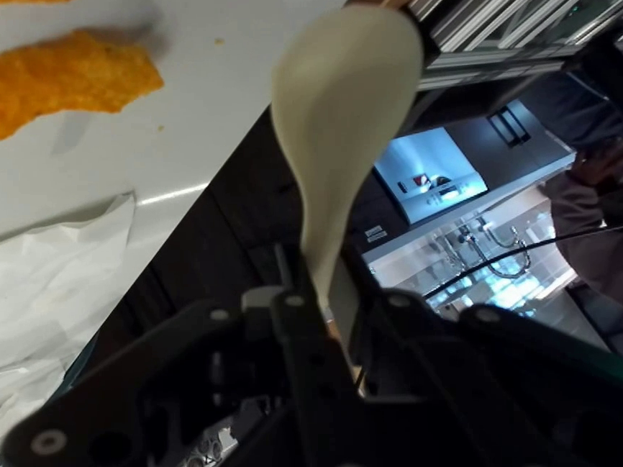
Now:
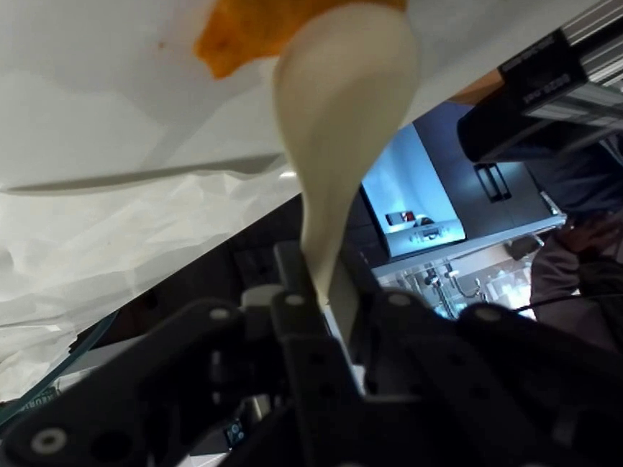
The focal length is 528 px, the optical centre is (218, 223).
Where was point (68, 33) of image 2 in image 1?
out of view
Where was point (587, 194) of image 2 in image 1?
[591, 125]
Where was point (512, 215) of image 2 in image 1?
[535, 156]
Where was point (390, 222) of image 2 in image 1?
[404, 190]
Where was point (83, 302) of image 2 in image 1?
[40, 343]
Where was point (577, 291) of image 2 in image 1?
[603, 224]
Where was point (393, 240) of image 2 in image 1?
[410, 207]
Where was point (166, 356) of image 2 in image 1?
on the gripper
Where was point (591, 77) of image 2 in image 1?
[443, 48]
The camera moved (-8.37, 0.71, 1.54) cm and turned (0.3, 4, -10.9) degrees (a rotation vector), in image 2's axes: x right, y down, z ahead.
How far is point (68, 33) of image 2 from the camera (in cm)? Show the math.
Same point in image 1: out of view, so can't triangulate
Estimated depth ≈ 10.6 cm
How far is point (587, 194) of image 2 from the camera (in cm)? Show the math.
Same point in image 1: (591, 125)
Lens distortion: small
With the camera's turn undone = (591, 125) rotated by (-0.3, -4, 10.9) degrees = (549, 198)
Shift in x = 549 - 587 = -38 px
Pixels from centre = 549 - 218 = 331 px
Depth = (focal length × move right - pixels from centre × move ahead) / shift = (528 × (-8.37) - 331 × 1.54) / (-38) = (-4419.36 - 509.74) / (-38) = -4929.1 / (-38) = 129.7 cm
